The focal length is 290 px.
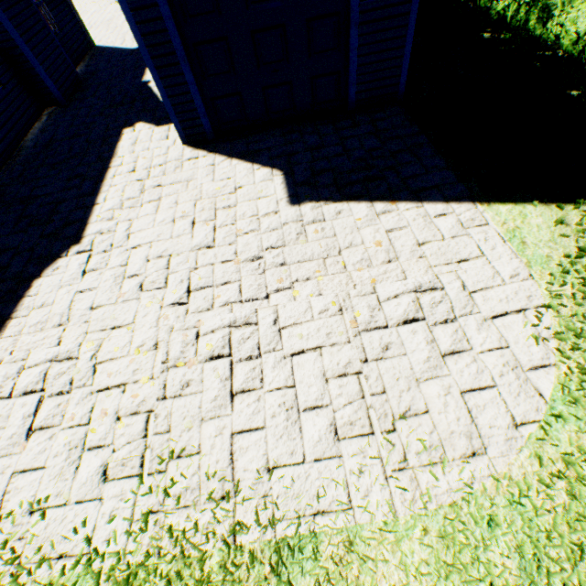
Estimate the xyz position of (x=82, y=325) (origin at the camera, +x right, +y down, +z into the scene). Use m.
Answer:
(-3.12, 0.48, 4.34)

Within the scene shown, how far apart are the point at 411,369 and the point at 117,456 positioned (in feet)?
11.3

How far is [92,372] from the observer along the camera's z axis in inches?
153

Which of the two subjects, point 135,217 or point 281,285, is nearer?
point 281,285

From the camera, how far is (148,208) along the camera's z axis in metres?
5.74

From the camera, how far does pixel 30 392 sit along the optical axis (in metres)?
3.84

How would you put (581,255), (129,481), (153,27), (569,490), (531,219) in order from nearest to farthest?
(569,490)
(129,481)
(581,255)
(531,219)
(153,27)

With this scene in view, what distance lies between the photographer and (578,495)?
2.58 m

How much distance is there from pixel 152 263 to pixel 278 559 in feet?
14.0

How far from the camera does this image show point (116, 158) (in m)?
7.00

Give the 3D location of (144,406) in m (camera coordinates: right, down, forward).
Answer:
(-1.80, 1.37, 3.54)

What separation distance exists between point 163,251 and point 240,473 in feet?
12.0

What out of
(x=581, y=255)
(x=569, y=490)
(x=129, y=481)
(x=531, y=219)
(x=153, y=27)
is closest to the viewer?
(x=569, y=490)

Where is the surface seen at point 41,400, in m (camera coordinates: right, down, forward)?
(-3.22, 1.38, 3.76)

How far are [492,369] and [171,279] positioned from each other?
447cm

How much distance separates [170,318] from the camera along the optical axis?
4.21m

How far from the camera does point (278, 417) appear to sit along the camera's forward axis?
10.7 feet

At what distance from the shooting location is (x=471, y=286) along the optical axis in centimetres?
387

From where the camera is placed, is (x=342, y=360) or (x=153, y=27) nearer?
(x=342, y=360)

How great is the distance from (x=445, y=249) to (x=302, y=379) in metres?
2.78

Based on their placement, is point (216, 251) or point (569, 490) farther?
point (216, 251)

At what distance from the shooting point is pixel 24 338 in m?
4.35

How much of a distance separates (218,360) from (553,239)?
16.1 feet
